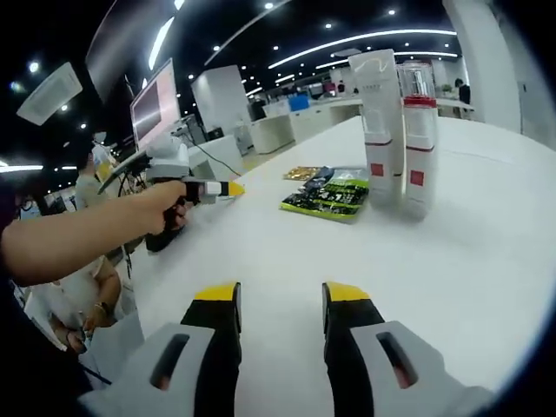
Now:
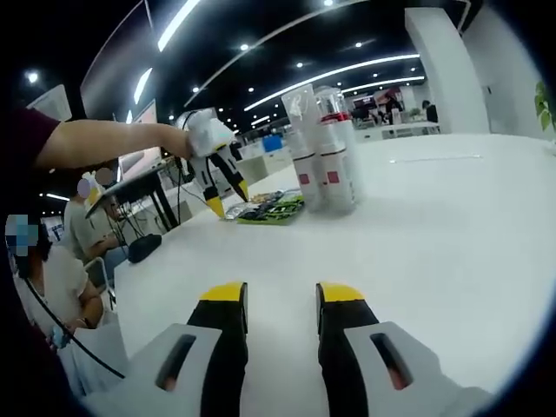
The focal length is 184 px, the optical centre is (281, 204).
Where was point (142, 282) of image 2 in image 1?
[166, 286]
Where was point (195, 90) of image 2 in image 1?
[215, 49]
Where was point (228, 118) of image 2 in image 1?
[251, 76]
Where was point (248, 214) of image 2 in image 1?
[293, 196]
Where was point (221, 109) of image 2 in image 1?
[243, 67]
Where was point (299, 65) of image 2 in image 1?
[327, 26]
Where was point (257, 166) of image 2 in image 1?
[282, 124]
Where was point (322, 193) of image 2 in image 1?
[394, 188]
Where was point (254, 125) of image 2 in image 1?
[278, 83]
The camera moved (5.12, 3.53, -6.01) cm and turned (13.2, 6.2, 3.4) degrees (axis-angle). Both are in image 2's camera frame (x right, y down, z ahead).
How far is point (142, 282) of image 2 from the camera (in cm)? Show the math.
In image 1: (166, 286)
Lens distortion: too large to triangulate
Depth by eye: about 20.3 cm
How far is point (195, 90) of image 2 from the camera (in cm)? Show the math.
In image 1: (215, 49)
Lens distortion: too large to triangulate
Depth by eye: about 326.5 cm
